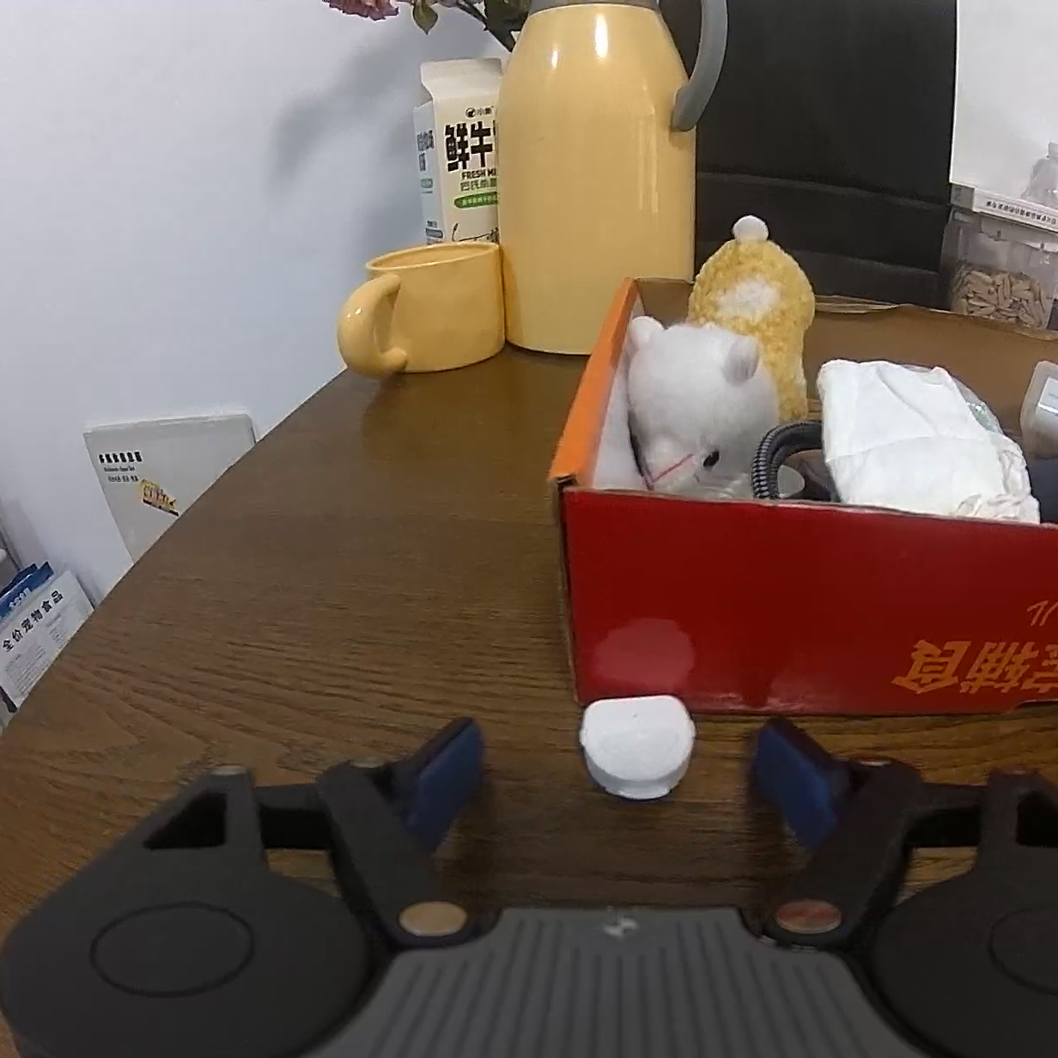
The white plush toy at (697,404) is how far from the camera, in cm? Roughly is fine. 20 centimetres.
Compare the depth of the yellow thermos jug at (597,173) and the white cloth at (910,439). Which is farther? That's the yellow thermos jug.
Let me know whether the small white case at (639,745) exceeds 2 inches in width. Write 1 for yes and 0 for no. 0
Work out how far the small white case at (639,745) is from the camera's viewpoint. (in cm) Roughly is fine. Estimated at 15 centimetres.
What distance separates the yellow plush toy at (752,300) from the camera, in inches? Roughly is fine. About 10 inches.
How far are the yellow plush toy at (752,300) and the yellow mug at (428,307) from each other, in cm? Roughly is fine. It's about 23 centimetres.
